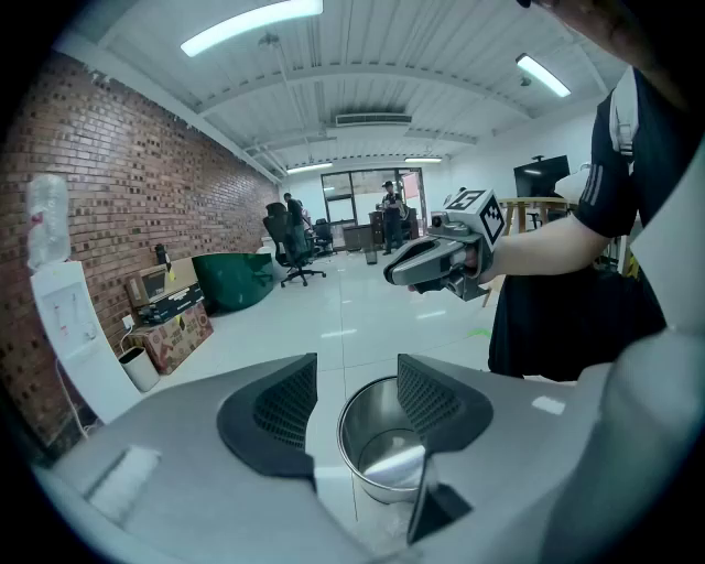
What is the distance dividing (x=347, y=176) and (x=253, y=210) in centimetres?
277.9

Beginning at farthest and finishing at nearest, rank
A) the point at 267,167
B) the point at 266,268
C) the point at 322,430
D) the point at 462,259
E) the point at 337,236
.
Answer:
the point at 337,236 > the point at 267,167 > the point at 266,268 > the point at 322,430 > the point at 462,259

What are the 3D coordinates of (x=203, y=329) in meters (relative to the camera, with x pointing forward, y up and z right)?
(1.091, -0.454, -1.295)

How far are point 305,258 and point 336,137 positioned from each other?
249.7 centimetres

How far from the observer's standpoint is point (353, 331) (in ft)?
3.520

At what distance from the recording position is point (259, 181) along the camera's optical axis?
10.410ft

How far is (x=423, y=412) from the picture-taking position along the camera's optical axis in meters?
0.066

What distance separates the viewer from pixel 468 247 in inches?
7.70

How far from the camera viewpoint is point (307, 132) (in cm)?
241.6

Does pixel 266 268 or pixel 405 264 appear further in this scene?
pixel 266 268

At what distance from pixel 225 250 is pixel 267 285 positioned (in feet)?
2.916

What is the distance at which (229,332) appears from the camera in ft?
3.904

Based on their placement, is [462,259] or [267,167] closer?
[462,259]

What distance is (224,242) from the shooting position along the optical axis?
2.044m

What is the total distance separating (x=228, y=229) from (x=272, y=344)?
2168mm

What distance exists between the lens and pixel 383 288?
1.739m

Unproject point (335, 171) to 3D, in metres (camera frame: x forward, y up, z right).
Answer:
(4.262, 3.011, -0.562)

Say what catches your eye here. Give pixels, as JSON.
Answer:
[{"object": "wastebasket", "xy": [386, 443]}]
